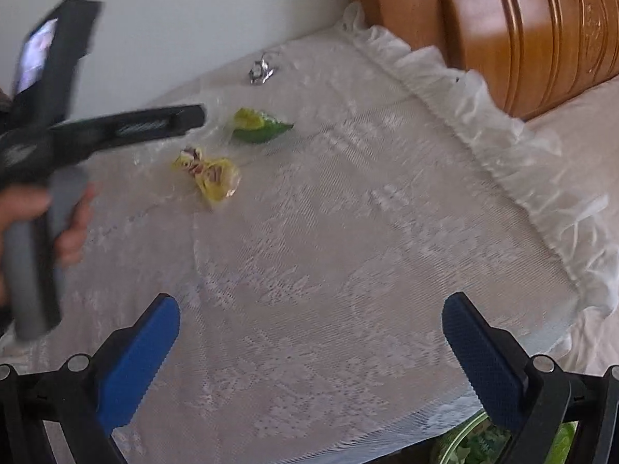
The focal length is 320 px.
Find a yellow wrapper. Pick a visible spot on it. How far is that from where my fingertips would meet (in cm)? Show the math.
Where the fingertips would meet: pixel (312, 295), depth ~ 12.9 cm
Yellow wrapper: pixel (210, 174), depth ~ 31.3 cm
Forward = object depth - fingertip depth = 31.3 - 12.9 = 18.4 cm
Right of the fingertips ~ -10.2 cm
Down from the fingertips ~ -6.9 cm
Distance = sqrt(forward**2 + right**2 + down**2) = sqrt(18.4**2 + (-10.2)**2 + (-6.9)**2) = 22.1 cm
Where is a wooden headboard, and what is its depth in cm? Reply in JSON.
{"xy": [529, 1], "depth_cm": 47.3}
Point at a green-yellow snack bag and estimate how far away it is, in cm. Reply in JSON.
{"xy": [259, 128], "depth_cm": 34.7}
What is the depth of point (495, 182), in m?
0.272
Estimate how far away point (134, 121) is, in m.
0.166
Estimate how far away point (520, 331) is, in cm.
19.1
